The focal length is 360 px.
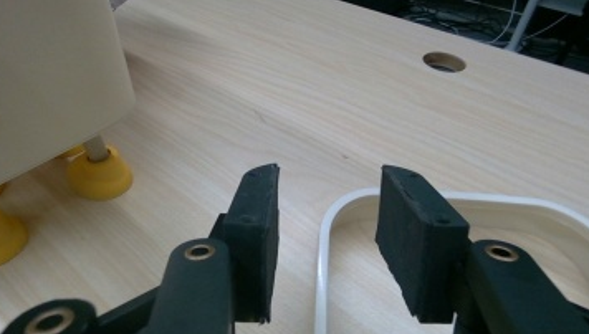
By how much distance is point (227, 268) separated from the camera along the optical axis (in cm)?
6.4

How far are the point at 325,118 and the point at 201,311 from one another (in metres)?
0.289

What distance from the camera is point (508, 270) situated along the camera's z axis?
63 mm

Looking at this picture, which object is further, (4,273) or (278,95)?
(278,95)

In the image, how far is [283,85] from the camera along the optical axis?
14.66 inches

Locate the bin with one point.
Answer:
(22,80)

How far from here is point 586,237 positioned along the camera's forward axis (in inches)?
8.82

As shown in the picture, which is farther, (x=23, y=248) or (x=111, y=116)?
(x=23, y=248)

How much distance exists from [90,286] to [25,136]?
0.309 feet

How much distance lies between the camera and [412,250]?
0.260 feet

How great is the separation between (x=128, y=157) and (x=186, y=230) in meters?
0.092

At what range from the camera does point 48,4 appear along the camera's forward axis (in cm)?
15.0

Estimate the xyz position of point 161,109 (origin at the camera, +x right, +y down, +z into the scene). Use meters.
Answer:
(-0.123, -0.053, 0.335)

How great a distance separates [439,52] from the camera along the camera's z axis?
43.8 cm

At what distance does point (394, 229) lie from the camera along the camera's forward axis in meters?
0.090

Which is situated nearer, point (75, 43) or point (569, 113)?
point (75, 43)

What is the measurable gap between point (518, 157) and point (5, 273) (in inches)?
14.86

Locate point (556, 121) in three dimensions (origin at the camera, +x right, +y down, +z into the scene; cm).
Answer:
(25.1, -4.3, 33.8)
